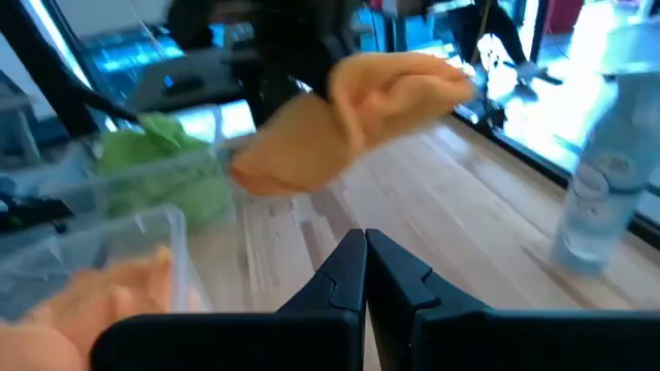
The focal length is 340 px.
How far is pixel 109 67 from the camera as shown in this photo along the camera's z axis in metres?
3.078

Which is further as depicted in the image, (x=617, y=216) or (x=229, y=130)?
(x=229, y=130)

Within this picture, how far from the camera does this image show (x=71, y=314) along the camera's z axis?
251 mm

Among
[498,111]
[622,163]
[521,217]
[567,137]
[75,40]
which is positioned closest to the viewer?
[622,163]

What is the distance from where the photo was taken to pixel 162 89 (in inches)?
41.54

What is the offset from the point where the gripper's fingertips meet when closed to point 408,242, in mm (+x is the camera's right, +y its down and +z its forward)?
(94, 62, 371)

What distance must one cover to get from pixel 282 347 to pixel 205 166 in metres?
0.533

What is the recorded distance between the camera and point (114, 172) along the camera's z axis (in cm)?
46.5

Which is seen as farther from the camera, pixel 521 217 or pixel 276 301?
pixel 521 217

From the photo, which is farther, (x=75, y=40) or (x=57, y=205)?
(x=75, y=40)

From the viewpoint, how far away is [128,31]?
2.989m

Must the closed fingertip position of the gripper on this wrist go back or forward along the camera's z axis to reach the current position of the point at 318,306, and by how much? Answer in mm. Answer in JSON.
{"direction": "back", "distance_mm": 49}

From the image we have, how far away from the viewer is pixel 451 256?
450 mm

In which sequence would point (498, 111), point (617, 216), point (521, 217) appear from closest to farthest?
point (617, 216)
point (521, 217)
point (498, 111)

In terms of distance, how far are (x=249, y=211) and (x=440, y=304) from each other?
563 millimetres

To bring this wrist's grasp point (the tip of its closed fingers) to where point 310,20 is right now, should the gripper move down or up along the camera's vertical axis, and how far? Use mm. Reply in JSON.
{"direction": "up", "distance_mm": 117}

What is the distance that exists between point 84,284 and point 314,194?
372 mm

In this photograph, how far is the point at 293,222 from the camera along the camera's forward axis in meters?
0.557

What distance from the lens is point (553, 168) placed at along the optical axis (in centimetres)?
54.6

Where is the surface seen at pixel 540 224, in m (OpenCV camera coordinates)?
(0.290, 0.054, 0.471)

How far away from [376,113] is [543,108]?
2.769 meters

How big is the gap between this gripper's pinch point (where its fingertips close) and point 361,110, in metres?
0.127

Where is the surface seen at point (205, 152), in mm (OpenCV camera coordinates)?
(-186, -49, 479)

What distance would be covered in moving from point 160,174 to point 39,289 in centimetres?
19.5

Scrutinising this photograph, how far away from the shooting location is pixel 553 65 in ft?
9.762

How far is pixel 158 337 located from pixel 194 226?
1.904 ft

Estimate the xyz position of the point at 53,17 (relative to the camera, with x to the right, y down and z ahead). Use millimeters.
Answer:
(-2357, -1412, 2767)
